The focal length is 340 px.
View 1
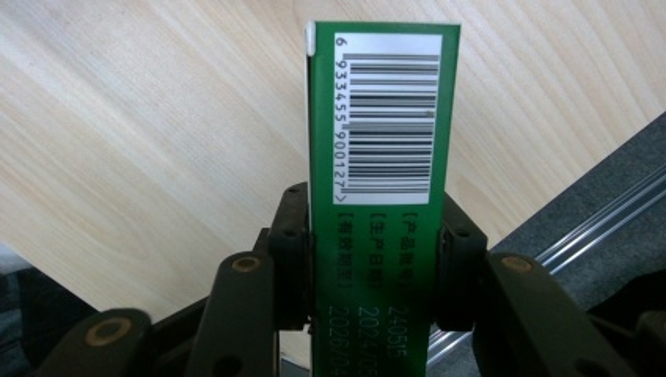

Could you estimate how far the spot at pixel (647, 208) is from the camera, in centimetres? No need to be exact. About 94 centimeters.
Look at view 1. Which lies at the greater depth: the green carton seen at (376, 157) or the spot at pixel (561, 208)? The spot at pixel (561, 208).
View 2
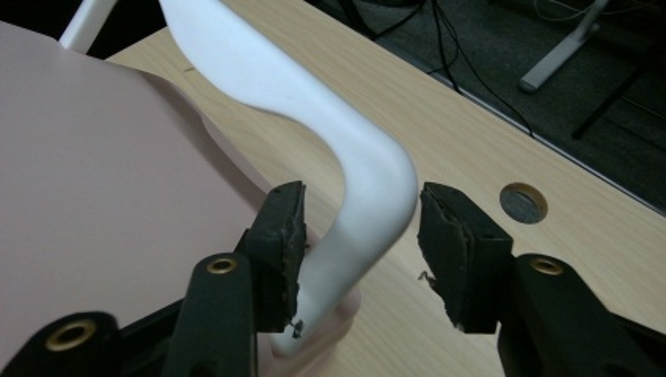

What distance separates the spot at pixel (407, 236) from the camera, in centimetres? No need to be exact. About 35 centimeters.
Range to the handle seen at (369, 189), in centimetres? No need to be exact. About 9 centimeters.
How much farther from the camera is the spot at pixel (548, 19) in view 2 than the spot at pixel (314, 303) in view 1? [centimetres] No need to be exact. 138 centimeters.
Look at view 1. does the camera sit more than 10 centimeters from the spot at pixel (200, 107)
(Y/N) Y.
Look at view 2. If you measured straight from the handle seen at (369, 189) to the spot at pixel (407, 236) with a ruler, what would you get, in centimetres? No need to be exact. About 27 centimeters.
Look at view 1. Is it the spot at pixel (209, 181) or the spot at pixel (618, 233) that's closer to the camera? The spot at pixel (209, 181).
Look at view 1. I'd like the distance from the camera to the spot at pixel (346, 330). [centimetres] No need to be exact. About 8 centimeters.
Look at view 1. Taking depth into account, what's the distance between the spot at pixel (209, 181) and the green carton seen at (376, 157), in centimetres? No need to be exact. About 17 centimeters.
